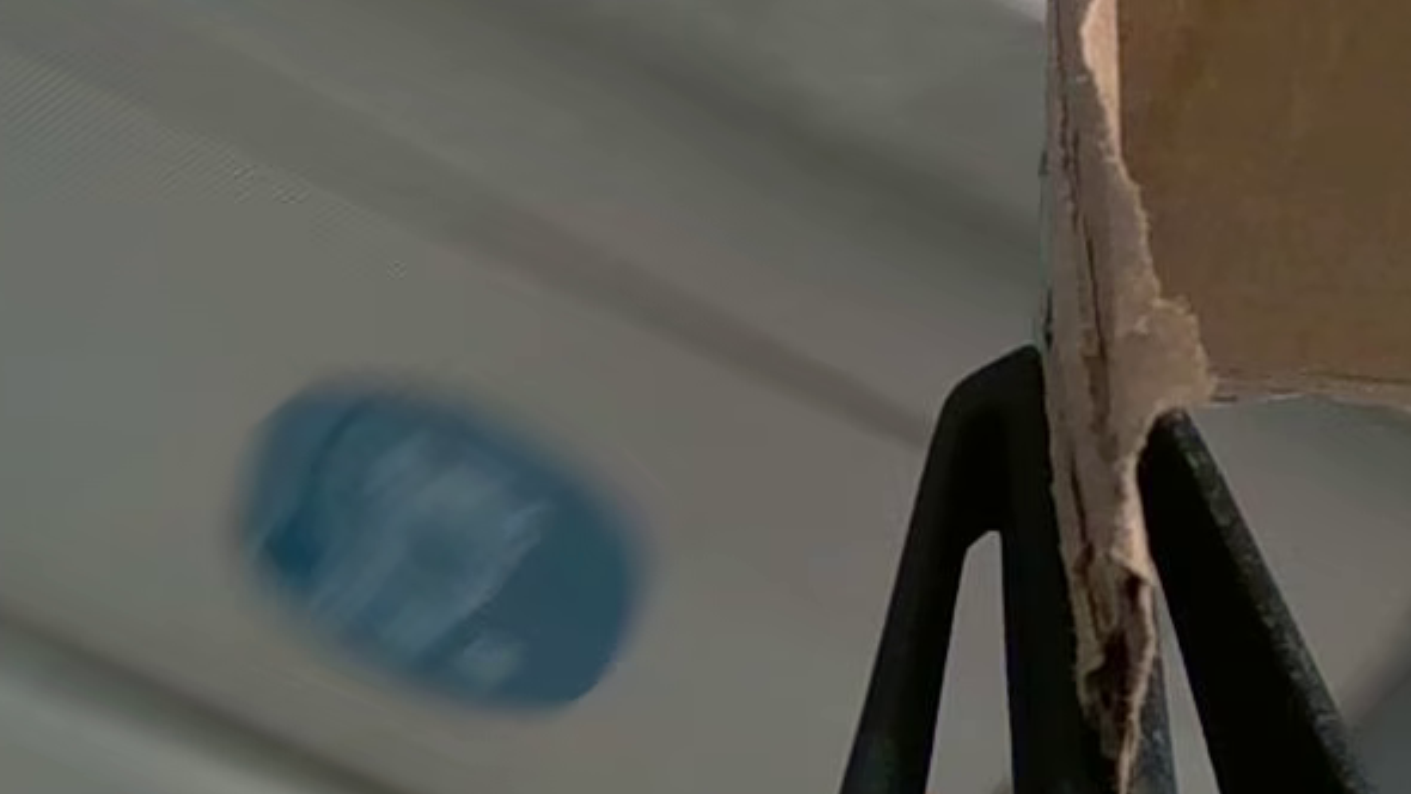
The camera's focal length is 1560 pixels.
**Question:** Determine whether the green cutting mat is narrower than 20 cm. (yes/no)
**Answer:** I'd need a view that shows the green cutting mat, and this one doesn't.

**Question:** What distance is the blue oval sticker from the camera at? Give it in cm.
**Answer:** It's roughly 36 cm from the lens.

